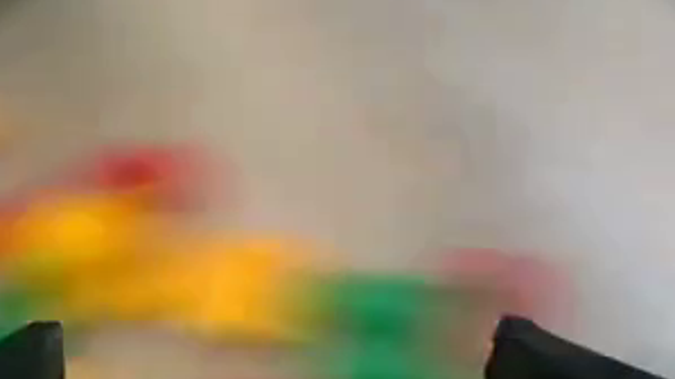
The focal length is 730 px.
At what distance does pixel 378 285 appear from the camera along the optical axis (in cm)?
38.5

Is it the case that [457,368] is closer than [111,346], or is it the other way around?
[457,368]

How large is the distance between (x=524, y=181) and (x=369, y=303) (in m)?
0.103

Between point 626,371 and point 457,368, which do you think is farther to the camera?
point 457,368

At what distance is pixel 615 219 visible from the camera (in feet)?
1.242

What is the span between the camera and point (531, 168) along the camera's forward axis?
40.1 cm

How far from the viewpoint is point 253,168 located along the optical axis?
0.450 m

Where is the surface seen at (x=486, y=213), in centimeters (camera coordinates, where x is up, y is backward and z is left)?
(-1.3, -39.9, -7.5)

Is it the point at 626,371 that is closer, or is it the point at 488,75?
the point at 626,371

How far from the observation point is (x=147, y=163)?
47.4cm

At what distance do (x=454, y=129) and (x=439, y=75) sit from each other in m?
0.037

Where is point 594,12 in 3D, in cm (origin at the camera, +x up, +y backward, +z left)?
(9.5, -42.6, -13.5)

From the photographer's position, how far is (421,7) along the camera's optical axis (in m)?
0.460

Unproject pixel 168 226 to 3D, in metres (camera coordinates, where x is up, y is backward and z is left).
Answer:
(-0.024, -0.448, 0.108)

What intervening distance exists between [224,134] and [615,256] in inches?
9.23

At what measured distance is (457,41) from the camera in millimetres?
444

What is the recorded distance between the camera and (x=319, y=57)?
1.536ft

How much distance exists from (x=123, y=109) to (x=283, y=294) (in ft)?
0.639

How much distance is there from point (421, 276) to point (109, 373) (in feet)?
0.639

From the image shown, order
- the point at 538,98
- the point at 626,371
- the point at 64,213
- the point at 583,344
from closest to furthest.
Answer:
the point at 626,371 < the point at 583,344 < the point at 538,98 < the point at 64,213

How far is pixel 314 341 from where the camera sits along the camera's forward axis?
39.3 centimetres

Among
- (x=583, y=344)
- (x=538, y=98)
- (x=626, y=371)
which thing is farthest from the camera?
(x=538, y=98)

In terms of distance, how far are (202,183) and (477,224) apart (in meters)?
0.170
